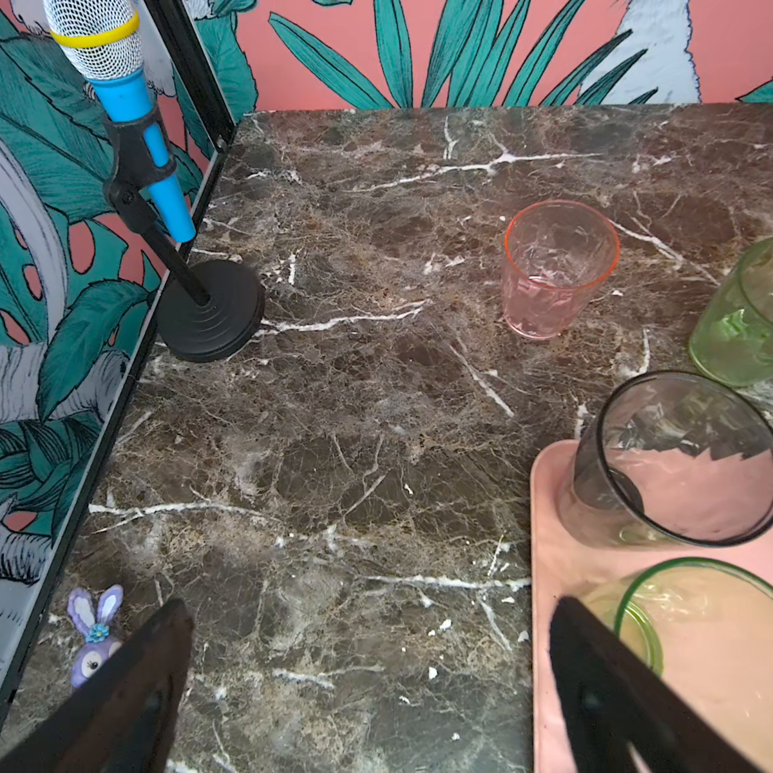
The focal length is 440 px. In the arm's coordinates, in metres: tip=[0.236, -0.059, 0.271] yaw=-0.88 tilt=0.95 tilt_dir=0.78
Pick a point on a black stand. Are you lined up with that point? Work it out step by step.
Black stand: at (208, 315)
Going straight down, the gripper lands at: (400, 617)
Gap right in the picture ≈ -0.184 m
Gap up in the picture ≈ 0.256 m
Picture right, in the arm's axes = (cos(yaw), sin(yaw)) = (cos(-0.88), sin(-0.88)) = (0.637, -0.771)
Picture up, in the arm's axes = (-sin(yaw), cos(yaw)) = (0.771, 0.637)
Move = gap right · picture right + gap up · picture up = -0.184 · (0.637, -0.771) + 0.256 · (0.771, 0.637) = (0.080, 0.305) m
Goal = tip + move = (0.236, -0.059) + (0.080, 0.305) = (0.316, 0.246) m
Length of the move = √(0.080² + 0.305²) = 0.315 m
Lined up (within 0.02 m)? 0.315 ≥ 0.02, so no
